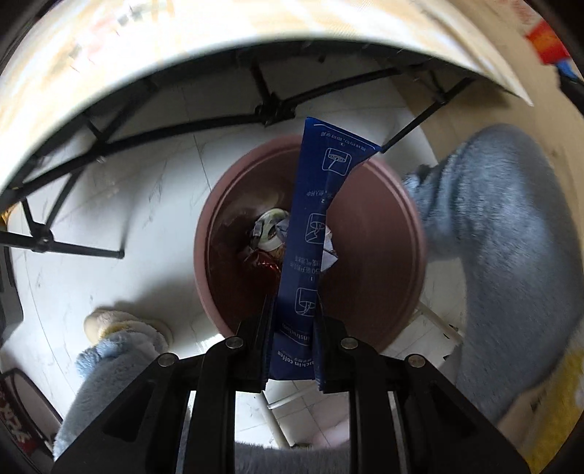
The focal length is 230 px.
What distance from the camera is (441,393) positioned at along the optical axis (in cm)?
4.6

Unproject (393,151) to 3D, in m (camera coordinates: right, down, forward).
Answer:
(0.344, -0.304, 0.651)

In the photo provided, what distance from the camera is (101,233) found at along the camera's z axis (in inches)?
17.76

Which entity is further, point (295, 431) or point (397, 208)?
point (295, 431)

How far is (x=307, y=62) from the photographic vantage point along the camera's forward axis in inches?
24.40

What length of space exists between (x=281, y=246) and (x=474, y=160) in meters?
0.34

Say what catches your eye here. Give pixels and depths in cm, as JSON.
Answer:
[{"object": "brown bin", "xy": [394, 226], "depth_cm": 28.1}]

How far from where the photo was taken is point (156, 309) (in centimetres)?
47.8

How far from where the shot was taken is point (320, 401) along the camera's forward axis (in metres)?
0.55

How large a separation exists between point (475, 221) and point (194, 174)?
582mm

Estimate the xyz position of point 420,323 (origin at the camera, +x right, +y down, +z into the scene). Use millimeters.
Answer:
(454, 283, 655)

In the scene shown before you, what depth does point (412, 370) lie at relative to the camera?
0.06m

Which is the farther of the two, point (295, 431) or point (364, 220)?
point (295, 431)

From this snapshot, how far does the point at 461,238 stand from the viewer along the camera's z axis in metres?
0.23

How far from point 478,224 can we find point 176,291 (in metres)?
0.60

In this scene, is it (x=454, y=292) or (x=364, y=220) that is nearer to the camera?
(x=364, y=220)

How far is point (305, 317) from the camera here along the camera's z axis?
10.6 centimetres

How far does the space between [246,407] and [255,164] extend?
0.66m
